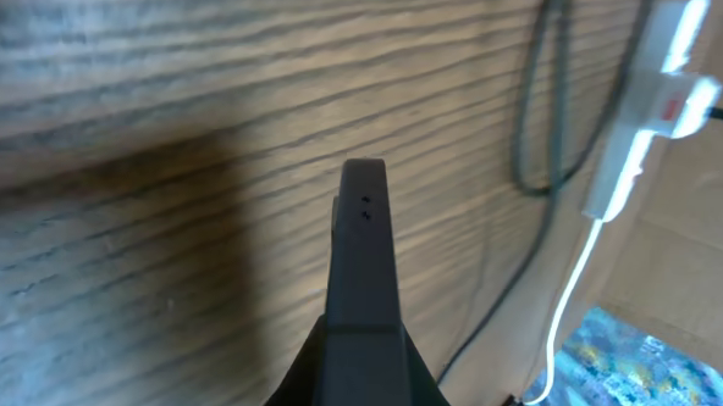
Pixel (x=252, y=3) appears at a camera distance of 0.095m.
The segment joining pixel (x=684, y=324) and pixel (x=441, y=223) has a length of 0.778m.
Pixel (x=321, y=137) is at a depth of 0.126m.
